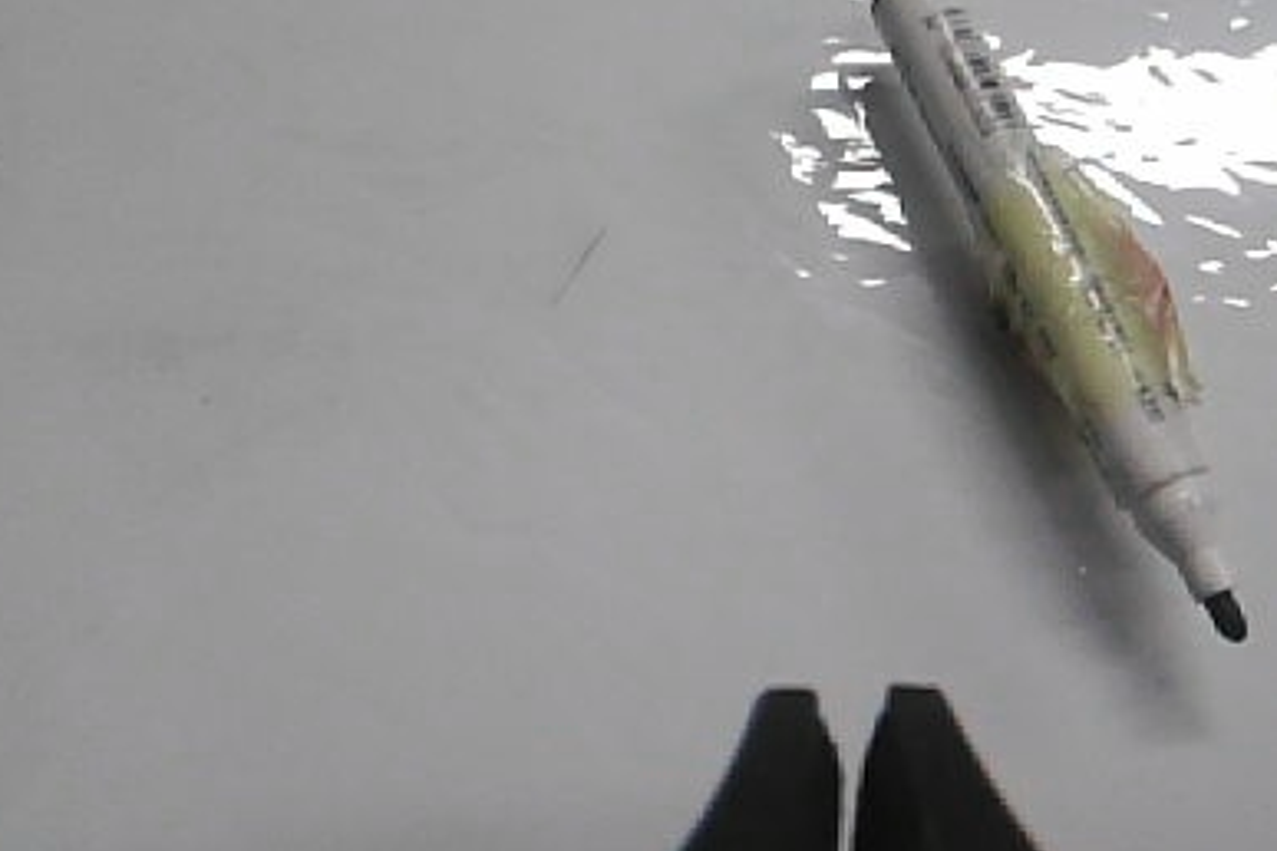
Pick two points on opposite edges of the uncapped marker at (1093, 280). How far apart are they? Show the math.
True size ≈ 2.8 cm
Opposite edges: (1015, 329), (1147, 248)
Size in the image = √((1147 - 1015)² + (329 - 248)²) = 155 px
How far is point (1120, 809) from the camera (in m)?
0.26
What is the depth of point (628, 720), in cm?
26.1
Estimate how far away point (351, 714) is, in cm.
26.0
